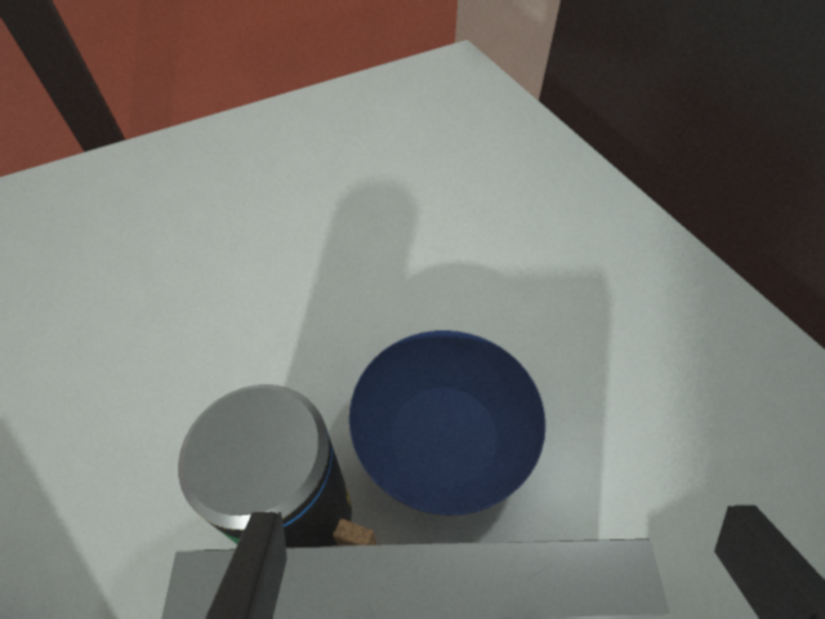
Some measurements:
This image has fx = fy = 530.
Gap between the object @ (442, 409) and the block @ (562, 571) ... 0.027 m
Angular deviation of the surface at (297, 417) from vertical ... 90 degrees
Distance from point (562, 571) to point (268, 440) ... 0.136 m
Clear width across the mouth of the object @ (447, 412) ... 0.119 m
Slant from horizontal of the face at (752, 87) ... 90 degrees
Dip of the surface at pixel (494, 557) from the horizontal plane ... 0 degrees
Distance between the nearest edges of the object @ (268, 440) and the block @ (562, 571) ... 0.005 m
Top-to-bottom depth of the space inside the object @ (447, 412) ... 0.036 m
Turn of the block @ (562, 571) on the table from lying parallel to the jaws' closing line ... 0 degrees
